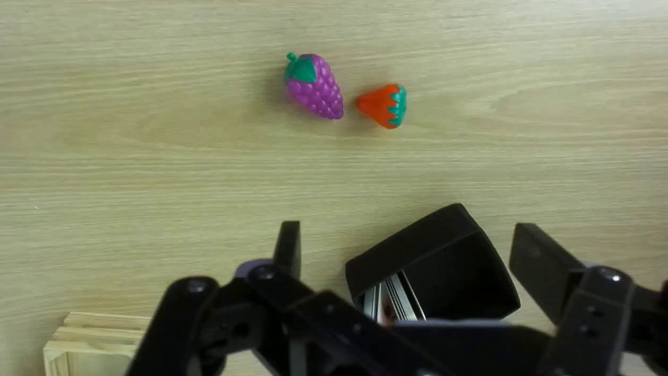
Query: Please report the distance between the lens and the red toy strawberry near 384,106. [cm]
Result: The camera is 38.6 centimetres from the red toy strawberry near 384,106.
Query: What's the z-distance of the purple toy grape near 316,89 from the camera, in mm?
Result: It's about 368 millimetres away.
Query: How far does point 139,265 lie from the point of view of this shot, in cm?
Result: 47.1 centimetres or so.
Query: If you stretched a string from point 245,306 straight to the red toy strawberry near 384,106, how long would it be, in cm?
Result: Looks like 30.7 centimetres.
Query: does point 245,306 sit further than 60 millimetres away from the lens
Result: yes
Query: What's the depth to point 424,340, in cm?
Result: It's 8.9 centimetres away.
